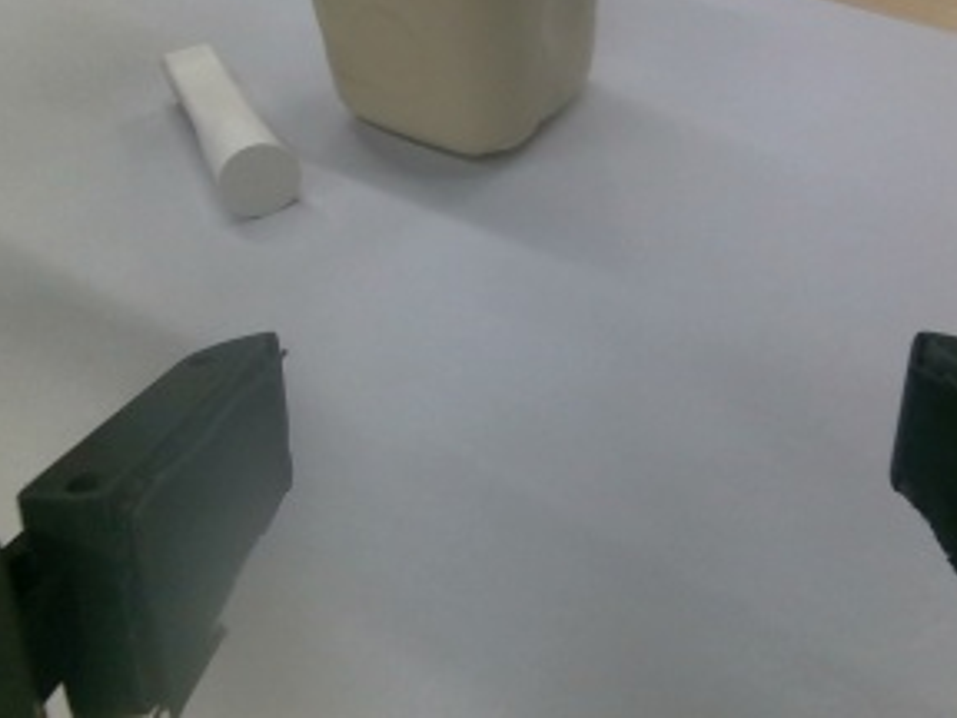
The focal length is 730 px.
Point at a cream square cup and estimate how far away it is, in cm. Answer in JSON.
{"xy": [450, 24], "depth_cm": 21.5}
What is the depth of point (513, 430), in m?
0.185
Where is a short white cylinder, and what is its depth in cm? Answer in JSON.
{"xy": [230, 131], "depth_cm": 23.3}
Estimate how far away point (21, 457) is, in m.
0.182
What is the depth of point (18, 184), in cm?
25.7
